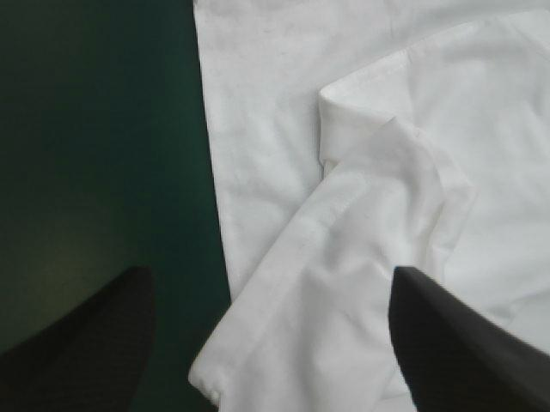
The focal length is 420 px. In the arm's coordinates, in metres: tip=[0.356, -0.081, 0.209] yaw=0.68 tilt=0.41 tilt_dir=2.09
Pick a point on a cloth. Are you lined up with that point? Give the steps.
Cloth: at (440, 124)
Where the gripper would land: (259, 249)
Offset right in the image ≈ 0.109 m
Offset up in the image ≈ 0.071 m
Image right, in the arm's axes = (cos(yaw), sin(yaw)) = (cos(0.68), sin(0.68)) = (0.778, 0.629)
Image up, in the arm's axes = (-sin(yaw), cos(yaw)) = (-0.629, 0.778)
Move = offset right * image right + offset up * image up = 0.109 * (0.778, 0.629) + 0.071 * (-0.629, 0.778) = (0.040, 0.124) m
Goal = tip + move = (0.356, -0.081) + (0.040, 0.124) = (0.396, 0.043) m
Distance to move = sqrt(0.040^2 + 0.124^2) = 0.130 m
Lined up (within 0.02 m)? 0.130 >= 0.02, so no
